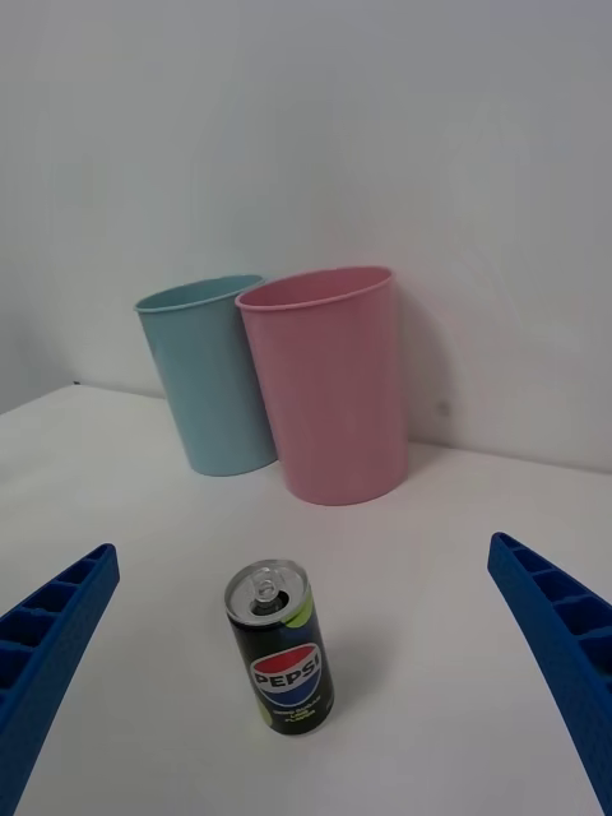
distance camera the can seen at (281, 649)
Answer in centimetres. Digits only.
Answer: 28.7
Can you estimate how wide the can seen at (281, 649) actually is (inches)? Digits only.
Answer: 2.0
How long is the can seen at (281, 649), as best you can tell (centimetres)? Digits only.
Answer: 11.2
